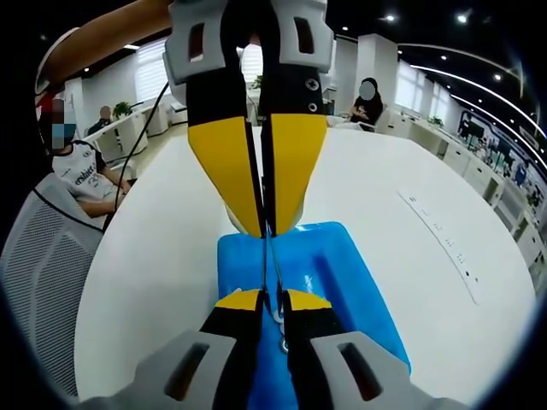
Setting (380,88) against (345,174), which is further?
(380,88)

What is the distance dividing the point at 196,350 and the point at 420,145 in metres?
3.381

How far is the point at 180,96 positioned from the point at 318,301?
11.5 cm

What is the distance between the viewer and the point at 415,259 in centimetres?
19.3

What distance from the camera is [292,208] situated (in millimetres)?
68

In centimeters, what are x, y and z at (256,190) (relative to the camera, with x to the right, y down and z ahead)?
(-0.7, -0.6, 6.5)

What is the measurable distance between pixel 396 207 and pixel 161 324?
1.287ft

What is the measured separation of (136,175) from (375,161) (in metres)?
1.152

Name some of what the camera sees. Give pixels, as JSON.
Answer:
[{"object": "thin tweezers", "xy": [267, 257]}]

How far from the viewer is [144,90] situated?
2789mm

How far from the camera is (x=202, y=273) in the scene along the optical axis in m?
0.180

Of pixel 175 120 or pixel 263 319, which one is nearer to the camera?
pixel 263 319

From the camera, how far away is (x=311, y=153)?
0.201 ft

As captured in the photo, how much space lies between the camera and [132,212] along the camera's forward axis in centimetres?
24.8

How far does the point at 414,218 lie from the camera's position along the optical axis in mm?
259

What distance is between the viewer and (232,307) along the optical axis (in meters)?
0.078

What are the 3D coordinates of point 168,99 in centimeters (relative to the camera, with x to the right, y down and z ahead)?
(-253.1, -259.4, 316.5)

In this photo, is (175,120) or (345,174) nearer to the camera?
(345,174)
